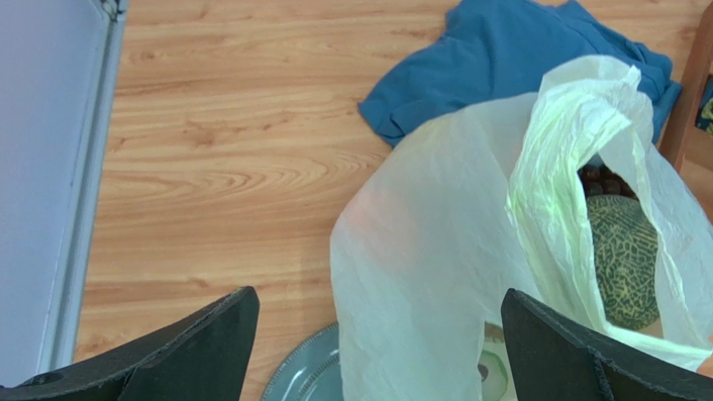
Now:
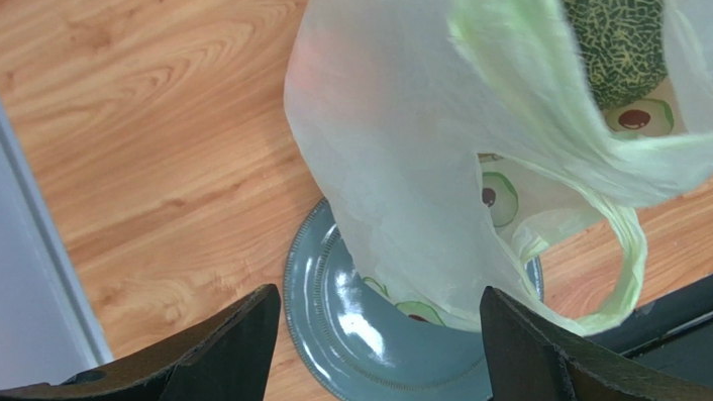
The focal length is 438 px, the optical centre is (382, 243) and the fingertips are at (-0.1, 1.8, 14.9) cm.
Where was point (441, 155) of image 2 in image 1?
[453, 316]
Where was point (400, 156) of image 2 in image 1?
[417, 306]
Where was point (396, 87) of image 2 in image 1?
[431, 251]
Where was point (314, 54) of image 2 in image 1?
[371, 204]
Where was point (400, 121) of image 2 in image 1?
[426, 278]
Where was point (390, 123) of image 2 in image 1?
[416, 277]
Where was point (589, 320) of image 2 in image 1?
out of view
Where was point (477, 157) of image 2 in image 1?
[483, 325]
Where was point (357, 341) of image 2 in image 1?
out of view
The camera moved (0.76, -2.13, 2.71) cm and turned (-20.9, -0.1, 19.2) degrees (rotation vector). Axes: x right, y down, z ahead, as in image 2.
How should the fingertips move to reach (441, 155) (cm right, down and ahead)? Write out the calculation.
Same point in image 1: (453, 316)
Lens distortion: small
Without the rotation = (453, 316) rotated by (20.9, 0.1, -19.2) degrees = (448, 129)
Parallax in y = 129 - 155 = -26 px
Pixels from centre = 129 - 243 = -114 px
Depth = (focal length * move down - pixels from centre * move ahead) / parallax = (438 * (-2.13) - (-114) * 2.71) / (-26) = (-932.94 - (-308.94)) / (-26) = -624 / (-26) = 24.0 cm
Right of the camera = (x - centre x) * depth / focal length = (441 - 382) * 24.0 / 438 = 3.2 cm
Down from the camera = (y - centre y) * depth / focal length = (155 - 243) * 24.0 / 438 = -4.8 cm
From the fingertips = (right, down, depth) - fingertips = (3.2, -4.8, 24.0) - (-0.1, 1.8, 14.9) = (3.3, -6.6, 9.1) cm
Between the fingers? no
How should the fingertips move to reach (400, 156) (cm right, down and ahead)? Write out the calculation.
Same point in image 1: (417, 306)
Lens distortion: small
Without the rotation = (417, 306) rotated by (20.9, 0.1, -19.2) degrees = (410, 132)
Parallax in y = 132 - 156 = -24 px
Pixels from centre = 132 - 243 = -111 px
Depth = (focal length * move down - pixels from centre * move ahead) / parallax = (438 * (-2.13) - (-111) * 2.71) / (-24) = (-932.94 - (-300.81)) / (-24) = -632.13 / (-24) = 26.3 cm
Right of the camera = (x - centre x) * depth / focal length = (400 - 382) * 26.3 / 438 = 1.1 cm
Down from the camera = (y - centre y) * depth / focal length = (156 - 243) * 26.3 / 438 = -5.2 cm
From the fingertips = (right, down, depth) - fingertips = (1.1, -5.2, 26.3) - (-0.1, 1.8, 14.9) = (1.2, -7.0, 11.4) cm
Between the fingers? no
